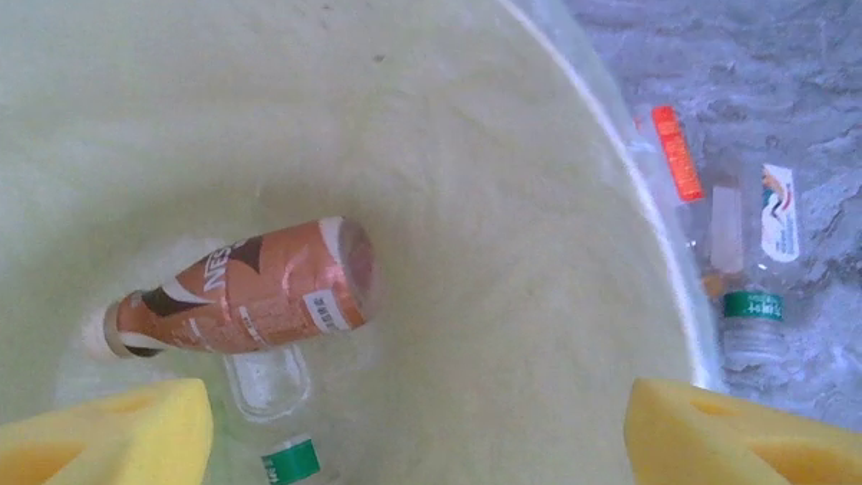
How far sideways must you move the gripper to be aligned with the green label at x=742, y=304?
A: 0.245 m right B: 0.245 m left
A
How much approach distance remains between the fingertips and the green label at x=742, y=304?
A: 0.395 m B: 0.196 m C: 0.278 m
C
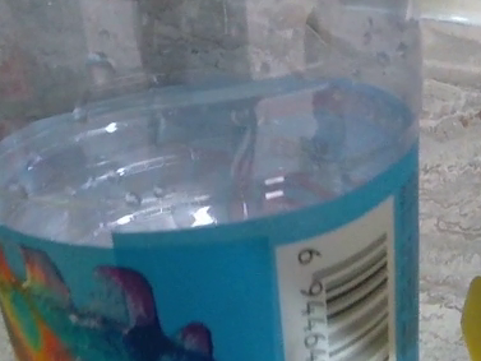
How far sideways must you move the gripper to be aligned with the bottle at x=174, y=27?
0.010 m left
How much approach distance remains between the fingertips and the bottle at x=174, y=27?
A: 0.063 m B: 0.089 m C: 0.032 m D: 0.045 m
D
